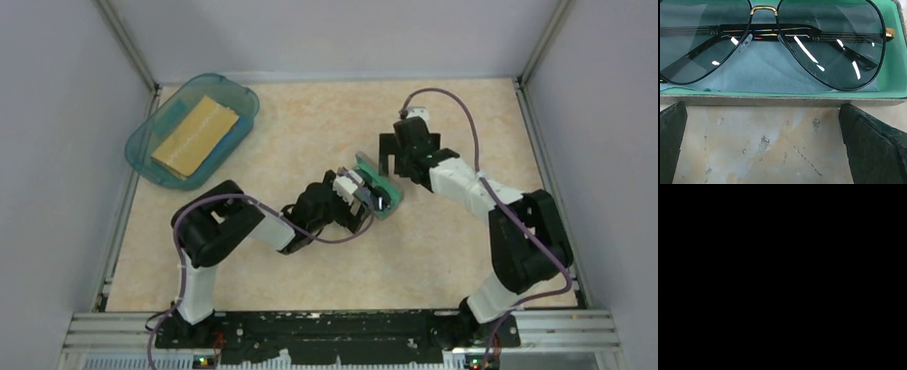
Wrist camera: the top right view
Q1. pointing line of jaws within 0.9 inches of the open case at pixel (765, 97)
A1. yes

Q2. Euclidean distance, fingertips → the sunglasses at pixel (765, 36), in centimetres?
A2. roughly 4.4 centimetres

